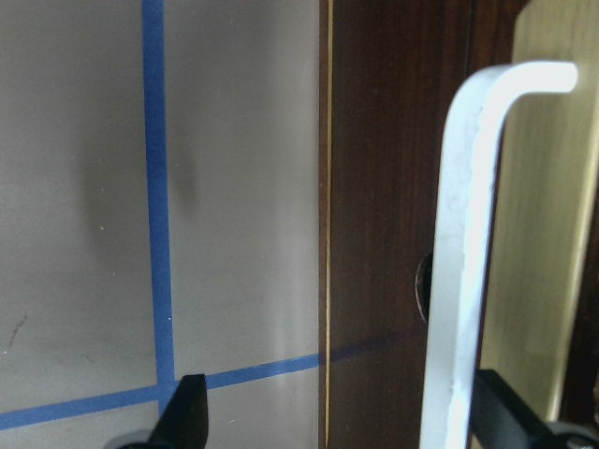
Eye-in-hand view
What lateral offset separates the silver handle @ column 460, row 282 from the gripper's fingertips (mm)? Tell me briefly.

Best guess: 31 mm to the right.

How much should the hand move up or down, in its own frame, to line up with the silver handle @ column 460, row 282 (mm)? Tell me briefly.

46 mm up.

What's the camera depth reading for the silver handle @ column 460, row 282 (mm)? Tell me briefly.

I'd say 119 mm.

